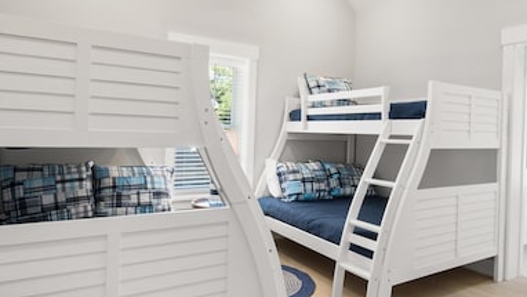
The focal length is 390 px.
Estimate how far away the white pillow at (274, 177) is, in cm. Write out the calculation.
Edges: (269, 157), (274, 197)
Physical span ≈ 38.2 cm
Span in the image = √((274 − 269)² + (197 − 157)²) = 40 px
Depth = focal length × physical span ÷ span in the image = 390 × 38.2 ÷ 40 = 372.5 cm
